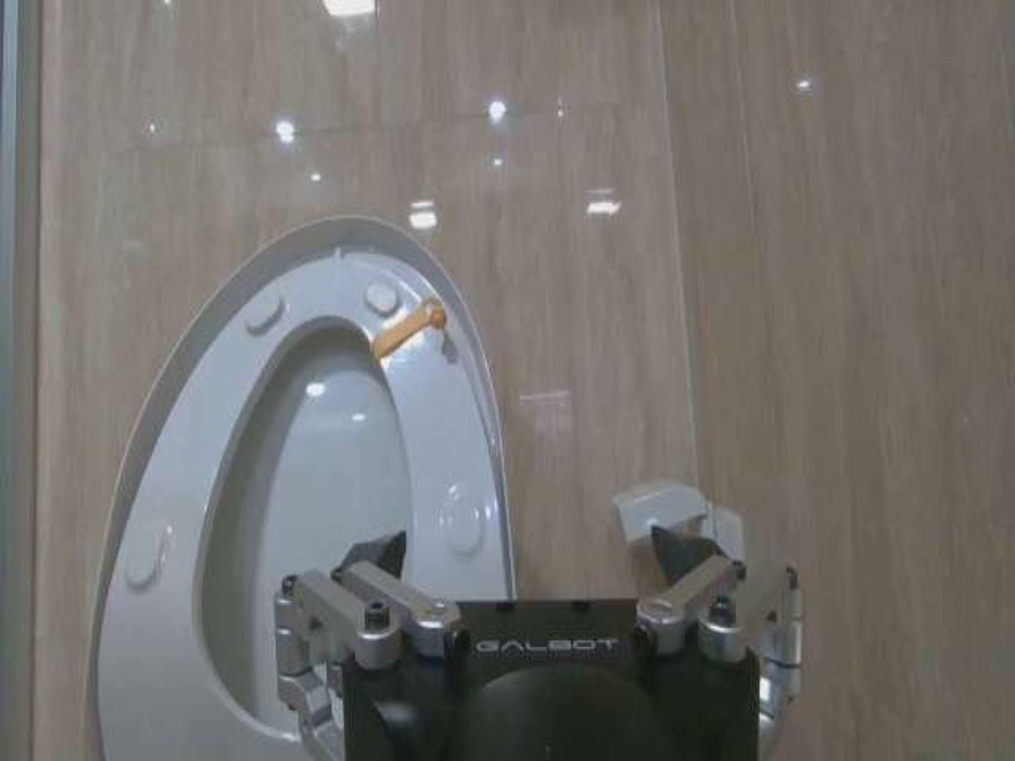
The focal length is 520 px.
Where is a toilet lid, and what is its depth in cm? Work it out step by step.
Position in the image: (287, 447)
Edges: (117, 490), (501, 487)
Apparent size = sqrt((501 - 117)^2 + (490 - 487)^2) = 384 px
Physical size ≈ 37.6 cm
Distance from the camera = focal length * physical size / apparent size = 520 * 37.6 / 384 = 50.9 cm
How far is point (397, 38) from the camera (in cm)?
87.6
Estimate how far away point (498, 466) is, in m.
0.484
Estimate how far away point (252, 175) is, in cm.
85.2
